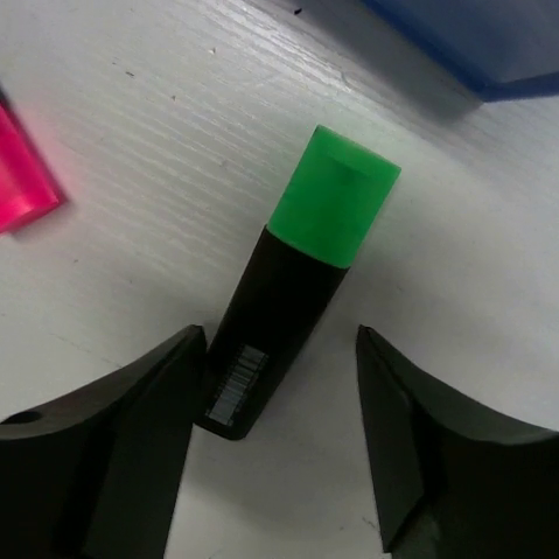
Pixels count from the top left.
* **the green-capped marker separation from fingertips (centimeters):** 3.0
